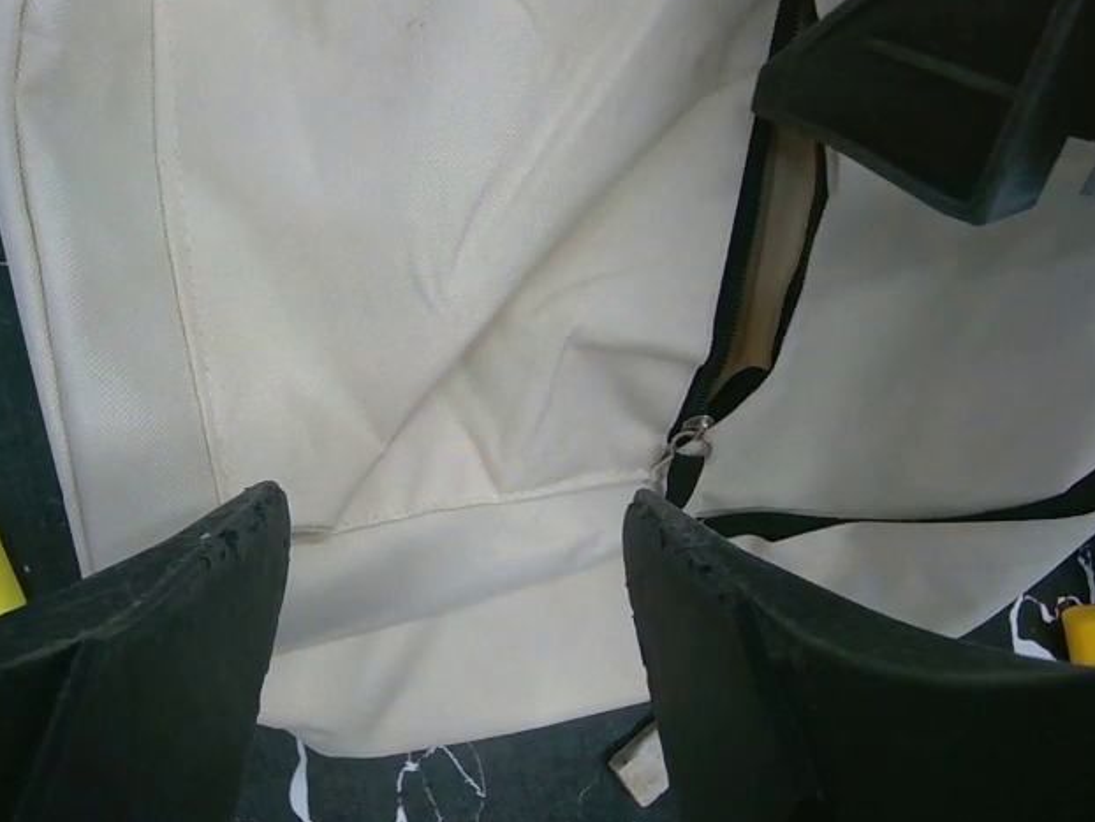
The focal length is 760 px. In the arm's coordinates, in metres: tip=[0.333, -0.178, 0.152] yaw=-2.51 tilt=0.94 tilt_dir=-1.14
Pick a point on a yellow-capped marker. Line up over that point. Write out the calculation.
Yellow-capped marker: pixel (1092, 627)
Going straight down, the gripper lands at: (393, 485)
Error right in the picture ≈ 0.346 m
Error up in the picture ≈ -0.076 m
Picture right, in the arm's axes = (cos(yaw), sin(yaw)) = (cos(-2.51), sin(-2.51)) = (-0.807, -0.590)
Picture up, in the arm's axes = (-sin(yaw), cos(yaw)) = (0.590, -0.807)
Move = error right × picture right + error up × picture up = 0.346 × (-0.807, -0.590) + (-0.076) × (0.590, -0.807) = (-0.324, -0.143) m
Goal = tip + move = (0.333, -0.178) + (-0.324, -0.143) = (0.009, -0.321) m
Distance to move = √((-0.324)² + (-0.143)²) = 0.354 m
Already lined up (within 0.02 m)? 0.354 ≥ 0.02, so no
